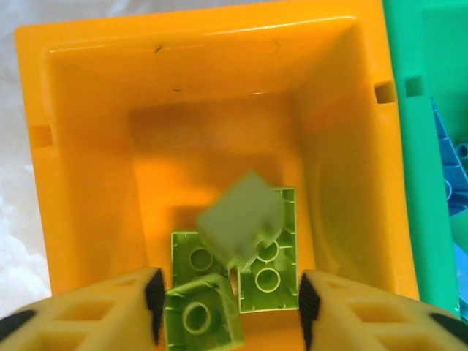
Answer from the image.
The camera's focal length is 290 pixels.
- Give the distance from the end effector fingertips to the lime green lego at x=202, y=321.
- I estimate 2.2 inches.
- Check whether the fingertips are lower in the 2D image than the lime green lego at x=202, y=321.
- No.
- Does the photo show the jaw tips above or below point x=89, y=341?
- The jaw tips appear above point x=89, y=341 in the photo.
